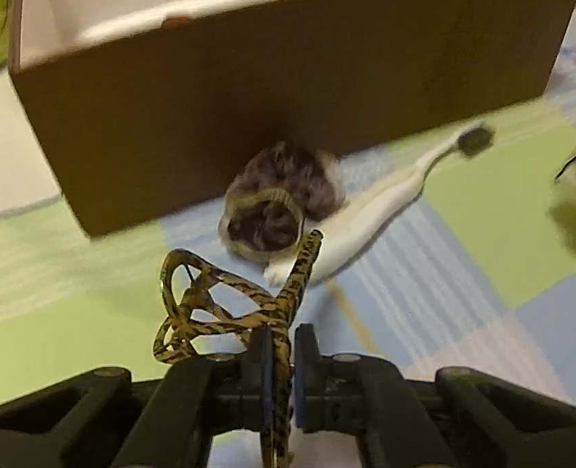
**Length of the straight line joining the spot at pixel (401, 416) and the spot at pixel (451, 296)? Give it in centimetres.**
18.2 cm

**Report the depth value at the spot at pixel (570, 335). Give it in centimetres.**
23.0 cm

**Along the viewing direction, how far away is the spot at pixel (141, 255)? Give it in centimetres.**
26.8 cm

